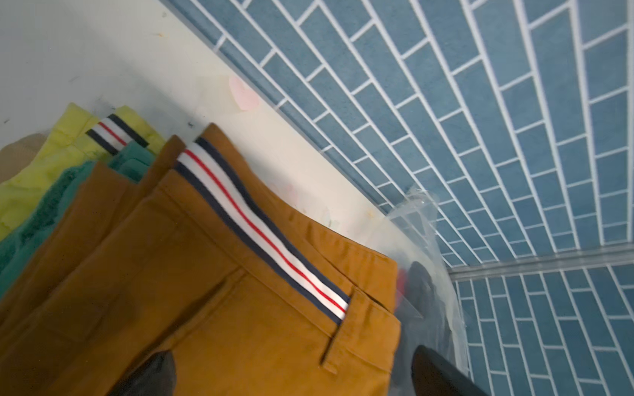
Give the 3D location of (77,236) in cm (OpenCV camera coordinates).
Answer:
(-11.8, 1.8, 11.3)

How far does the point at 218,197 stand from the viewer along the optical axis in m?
0.139

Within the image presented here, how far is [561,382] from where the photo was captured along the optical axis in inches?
24.93

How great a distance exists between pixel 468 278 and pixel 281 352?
2.889ft

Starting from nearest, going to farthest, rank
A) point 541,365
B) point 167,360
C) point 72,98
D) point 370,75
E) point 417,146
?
1. point 167,360
2. point 72,98
3. point 370,75
4. point 417,146
5. point 541,365

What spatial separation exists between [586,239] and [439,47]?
2.082ft

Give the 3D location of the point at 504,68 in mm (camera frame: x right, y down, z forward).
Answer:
(245, -158, 371)

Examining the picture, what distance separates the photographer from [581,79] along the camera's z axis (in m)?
0.375

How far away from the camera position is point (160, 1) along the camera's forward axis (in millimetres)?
308

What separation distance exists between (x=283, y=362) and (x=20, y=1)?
0.342m

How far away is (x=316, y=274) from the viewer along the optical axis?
17.4 cm

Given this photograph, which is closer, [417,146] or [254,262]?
[254,262]

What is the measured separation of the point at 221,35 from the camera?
352 millimetres

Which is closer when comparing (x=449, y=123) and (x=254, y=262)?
(x=254, y=262)

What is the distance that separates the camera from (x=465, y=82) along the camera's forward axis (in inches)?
15.29

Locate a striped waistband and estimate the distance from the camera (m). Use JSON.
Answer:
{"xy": [264, 225], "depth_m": 0.155}

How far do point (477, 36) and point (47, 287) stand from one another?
45.5 cm

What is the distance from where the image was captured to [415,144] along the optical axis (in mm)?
483
